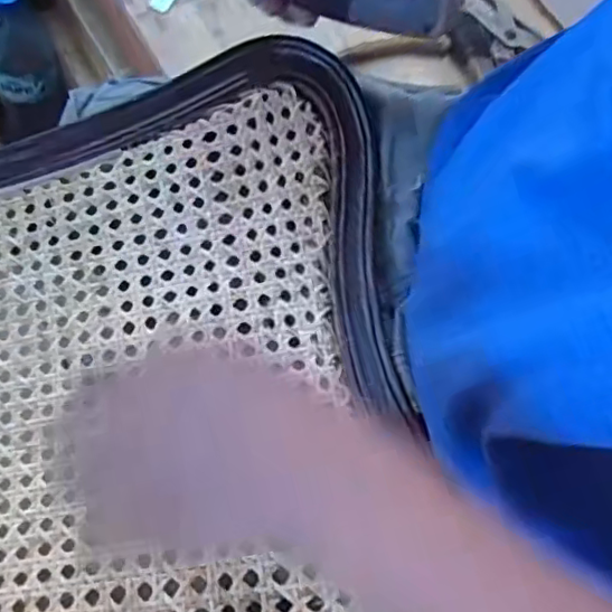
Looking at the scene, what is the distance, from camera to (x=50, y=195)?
1.397ft

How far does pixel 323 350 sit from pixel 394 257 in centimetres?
7.7

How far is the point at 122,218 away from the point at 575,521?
0.999 feet

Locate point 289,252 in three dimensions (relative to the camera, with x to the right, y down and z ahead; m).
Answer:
(-0.013, -0.033, 0.411)

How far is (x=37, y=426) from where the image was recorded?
384 mm

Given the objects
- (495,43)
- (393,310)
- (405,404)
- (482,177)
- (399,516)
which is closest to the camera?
(399,516)

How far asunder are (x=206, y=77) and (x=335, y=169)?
4.07 inches

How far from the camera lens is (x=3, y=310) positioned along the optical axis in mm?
411

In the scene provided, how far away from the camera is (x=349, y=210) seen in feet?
1.37

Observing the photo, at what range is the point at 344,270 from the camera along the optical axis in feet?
1.35

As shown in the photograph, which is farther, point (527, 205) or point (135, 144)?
point (135, 144)

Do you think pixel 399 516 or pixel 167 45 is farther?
pixel 167 45

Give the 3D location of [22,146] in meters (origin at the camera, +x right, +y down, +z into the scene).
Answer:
(-0.194, -0.110, 0.421)

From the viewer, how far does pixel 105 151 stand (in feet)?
1.40

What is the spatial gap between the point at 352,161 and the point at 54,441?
0.26 meters

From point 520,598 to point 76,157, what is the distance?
0.36 meters

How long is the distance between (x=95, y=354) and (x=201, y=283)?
0.08 meters

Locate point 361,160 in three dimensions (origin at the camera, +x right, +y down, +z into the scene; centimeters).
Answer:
(3.1, -9.1, 42.5)

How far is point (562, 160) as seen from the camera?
0.915ft

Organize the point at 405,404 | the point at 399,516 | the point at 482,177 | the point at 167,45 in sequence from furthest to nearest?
the point at 167,45 → the point at 405,404 → the point at 482,177 → the point at 399,516

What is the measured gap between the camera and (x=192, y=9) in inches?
24.10

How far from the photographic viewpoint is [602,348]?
0.23m

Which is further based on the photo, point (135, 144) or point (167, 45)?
point (167, 45)
